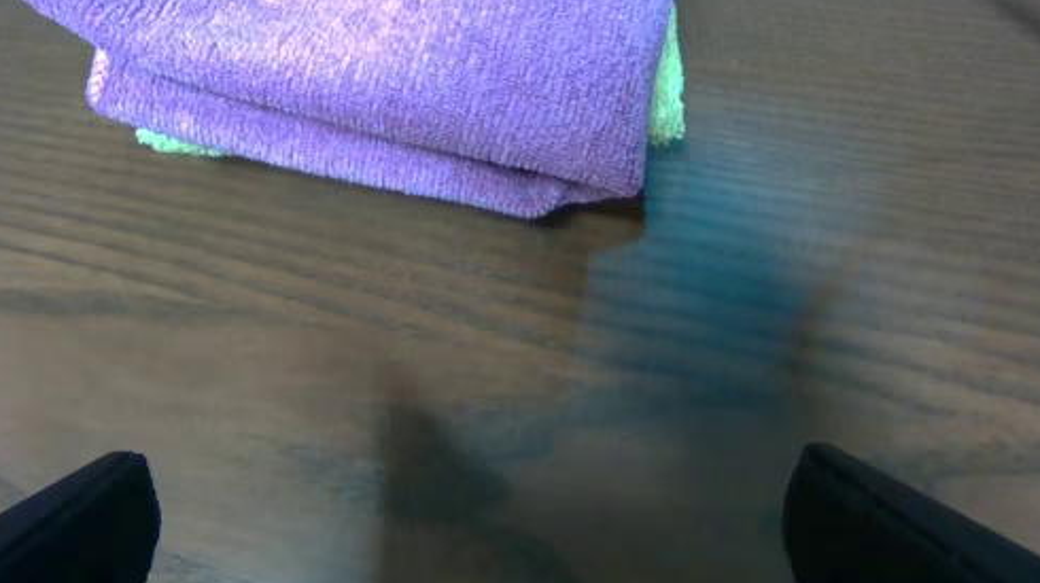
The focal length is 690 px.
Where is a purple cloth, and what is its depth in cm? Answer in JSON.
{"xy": [374, 22], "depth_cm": 15.0}
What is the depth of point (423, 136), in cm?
15.9
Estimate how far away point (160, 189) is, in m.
0.225
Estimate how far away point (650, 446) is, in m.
0.172
